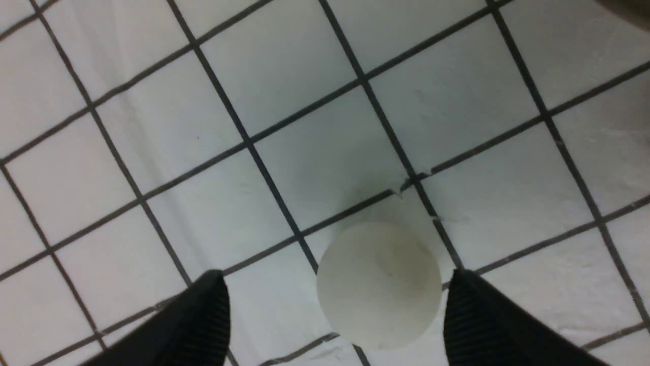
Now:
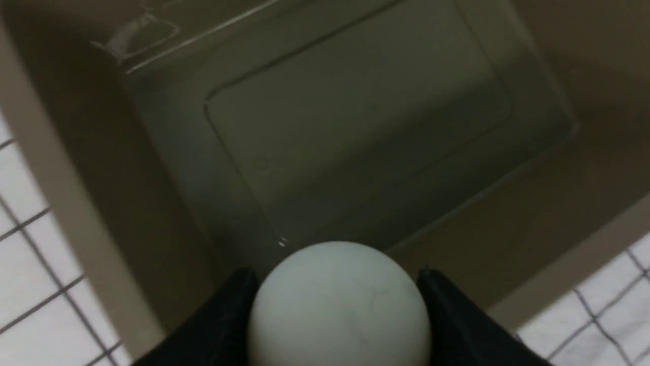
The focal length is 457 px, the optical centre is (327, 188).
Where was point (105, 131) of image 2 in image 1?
out of view
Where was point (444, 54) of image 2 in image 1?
out of view
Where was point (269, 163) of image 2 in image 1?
out of view
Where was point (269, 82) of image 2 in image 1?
out of view
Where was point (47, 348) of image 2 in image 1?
out of view
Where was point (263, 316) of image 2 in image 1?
moved
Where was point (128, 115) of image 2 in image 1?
out of view
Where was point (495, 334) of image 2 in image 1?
on the gripper
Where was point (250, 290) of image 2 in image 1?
on the gripper
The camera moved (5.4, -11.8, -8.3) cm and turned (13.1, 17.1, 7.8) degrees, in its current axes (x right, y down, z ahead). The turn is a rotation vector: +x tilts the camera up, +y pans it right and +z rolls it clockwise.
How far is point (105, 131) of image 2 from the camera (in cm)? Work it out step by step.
In image 1: out of view, so can't triangulate
Depth ≈ 20.3 cm
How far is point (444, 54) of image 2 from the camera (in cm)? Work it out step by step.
In image 1: out of view, so can't triangulate
Depth ≈ 29.0 cm
